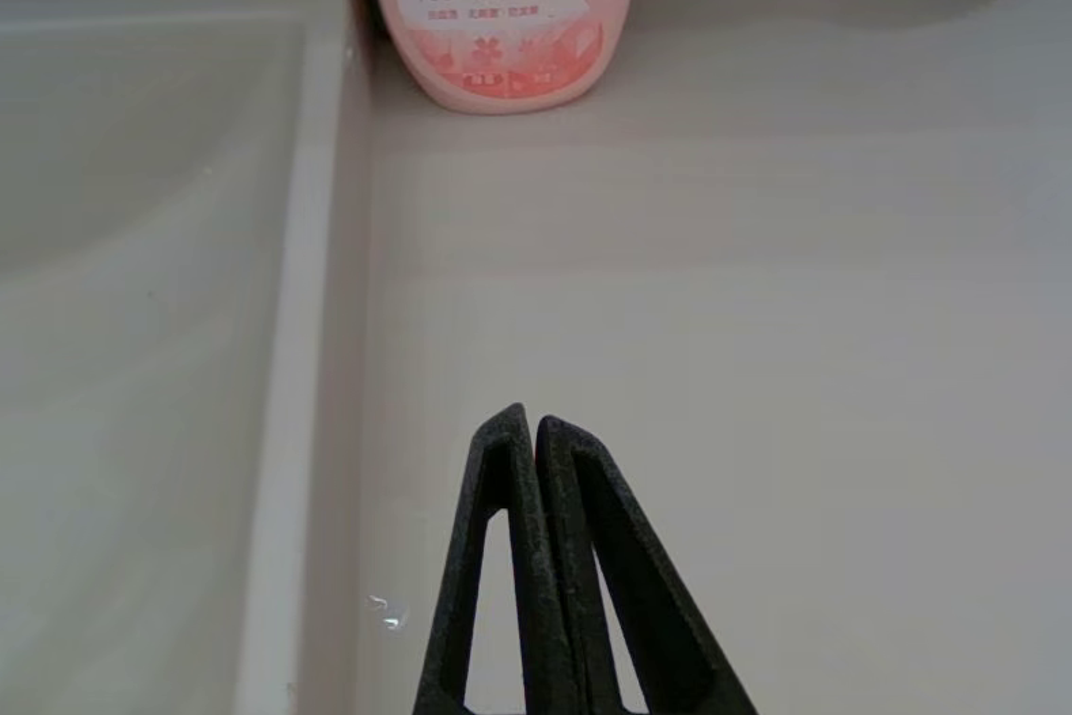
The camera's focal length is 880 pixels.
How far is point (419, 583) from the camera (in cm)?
23.1
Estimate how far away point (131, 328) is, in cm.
31.2
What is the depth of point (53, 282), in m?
0.329
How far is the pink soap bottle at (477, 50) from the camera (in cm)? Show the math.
Physical size: about 7.4 cm
Endpoints: (397, 50), (614, 50)
Size in the image = 614 - 397 = 217 px
Depth = focal length * physical size / size in the image = 880 * 7.4 / 217 = 30.0 cm
